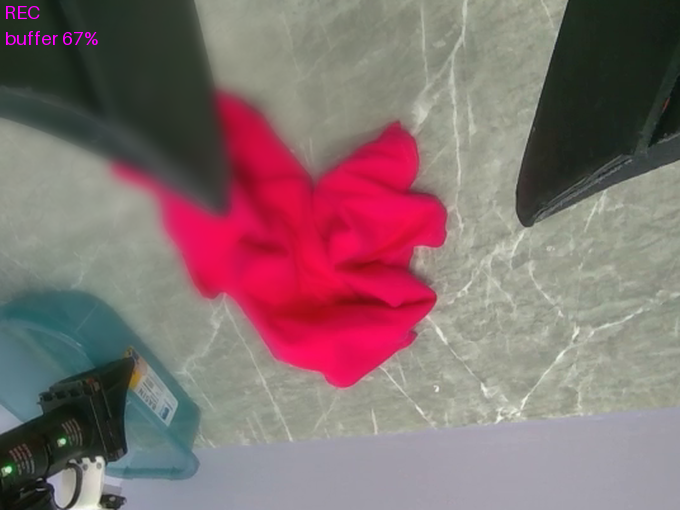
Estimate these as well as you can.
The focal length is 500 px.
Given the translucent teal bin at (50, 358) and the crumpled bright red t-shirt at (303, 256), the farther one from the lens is the translucent teal bin.
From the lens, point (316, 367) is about 48.4 centimeters away.
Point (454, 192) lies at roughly 44.5 centimeters from the camera.
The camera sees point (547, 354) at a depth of 54.8 centimeters.
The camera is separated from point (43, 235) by 59.9 centimeters.
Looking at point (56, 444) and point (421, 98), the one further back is point (56, 444).
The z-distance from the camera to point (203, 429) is 82.4 centimeters.
